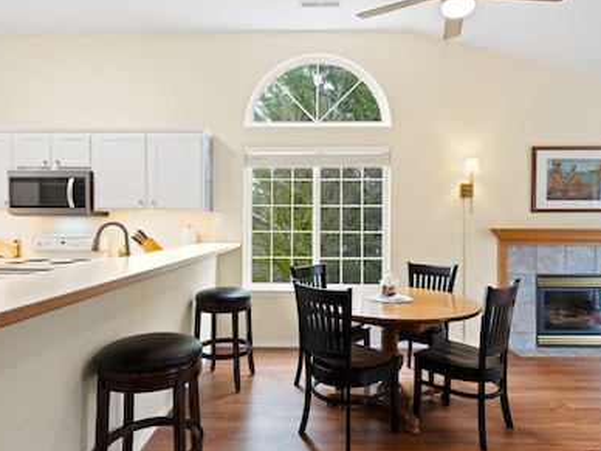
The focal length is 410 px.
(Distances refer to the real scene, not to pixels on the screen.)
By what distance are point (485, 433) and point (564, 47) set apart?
11.6 feet

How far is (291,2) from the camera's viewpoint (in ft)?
12.2

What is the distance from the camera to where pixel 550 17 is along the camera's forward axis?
3552mm

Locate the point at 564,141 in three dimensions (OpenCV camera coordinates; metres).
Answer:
(2.74, -0.86, 4.31)

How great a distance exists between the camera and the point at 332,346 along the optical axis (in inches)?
91.9

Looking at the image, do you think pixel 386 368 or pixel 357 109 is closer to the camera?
pixel 386 368

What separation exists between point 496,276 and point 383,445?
2578mm

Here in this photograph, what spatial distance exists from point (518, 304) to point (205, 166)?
351 centimetres

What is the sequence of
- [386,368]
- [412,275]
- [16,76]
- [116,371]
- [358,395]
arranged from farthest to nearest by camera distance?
[16,76], [412,275], [358,395], [386,368], [116,371]

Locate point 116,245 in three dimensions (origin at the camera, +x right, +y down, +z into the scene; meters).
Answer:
(-1.90, 0.22, 4.28)

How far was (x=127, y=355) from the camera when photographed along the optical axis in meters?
1.66

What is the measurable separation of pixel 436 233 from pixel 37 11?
4383mm

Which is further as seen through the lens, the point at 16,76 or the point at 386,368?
the point at 16,76

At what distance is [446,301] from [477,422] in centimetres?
78

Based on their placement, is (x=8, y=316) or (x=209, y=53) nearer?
(x=8, y=316)

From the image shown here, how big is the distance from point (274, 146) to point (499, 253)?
102 inches

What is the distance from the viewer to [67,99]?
4387 millimetres

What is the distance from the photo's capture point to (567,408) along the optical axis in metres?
2.86

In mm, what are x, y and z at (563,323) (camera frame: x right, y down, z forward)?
(2751, 1031, 4281)

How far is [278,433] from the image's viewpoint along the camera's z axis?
8.24 ft

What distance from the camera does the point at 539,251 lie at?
14.1 feet

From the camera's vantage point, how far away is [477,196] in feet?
14.2

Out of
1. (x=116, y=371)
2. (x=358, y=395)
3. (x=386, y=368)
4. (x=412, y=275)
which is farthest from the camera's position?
(x=412, y=275)
